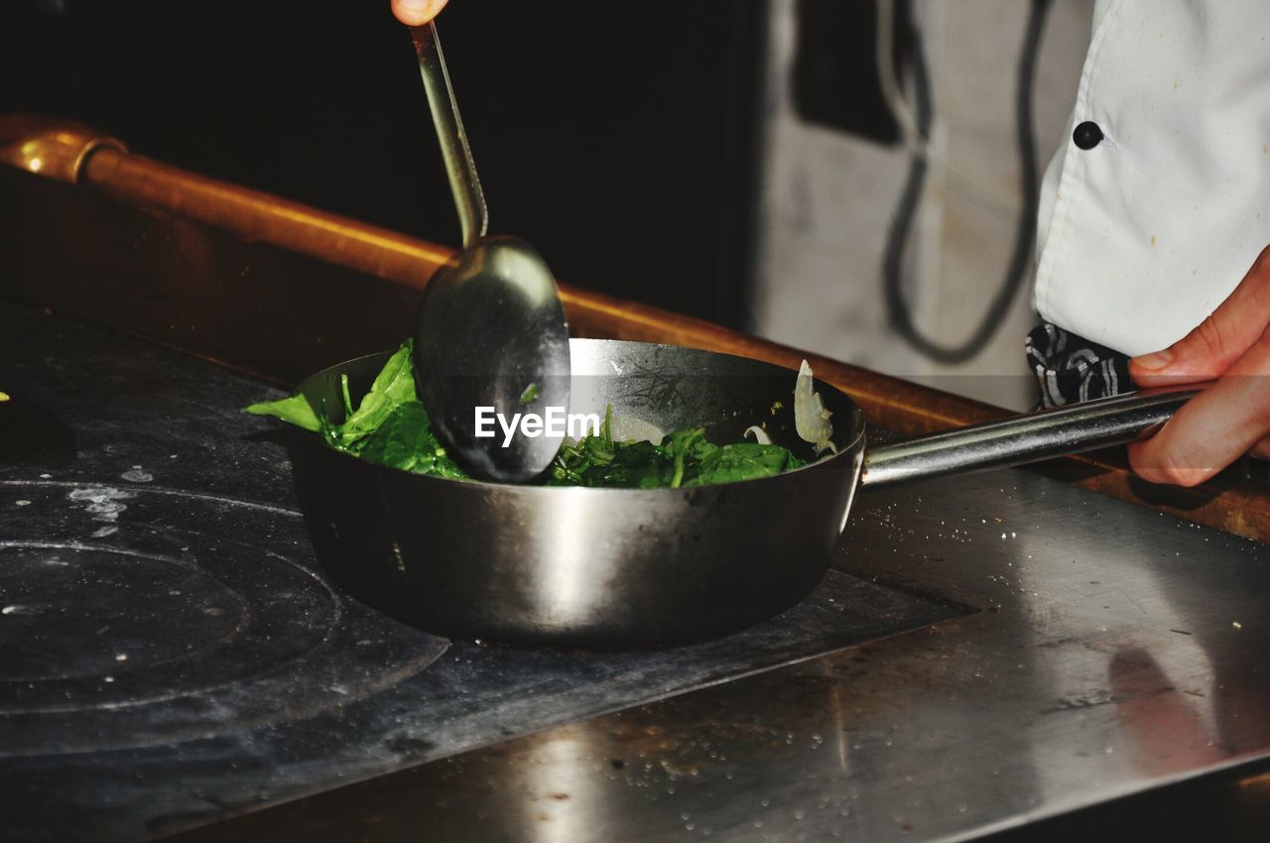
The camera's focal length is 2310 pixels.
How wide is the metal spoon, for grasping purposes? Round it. The real width of the metal spoon is roughly 2 inches.
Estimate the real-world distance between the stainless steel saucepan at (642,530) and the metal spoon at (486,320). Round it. A string stretched from the stainless steel saucepan at (642,530) to the metal spoon at (486,320) would measure 5 inches.
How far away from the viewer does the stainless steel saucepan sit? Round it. The distance from the camera to the stainless steel saucepan is 34 inches.
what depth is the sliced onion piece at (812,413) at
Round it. The distance from the camera to the sliced onion piece at (812,413) is 39 inches.
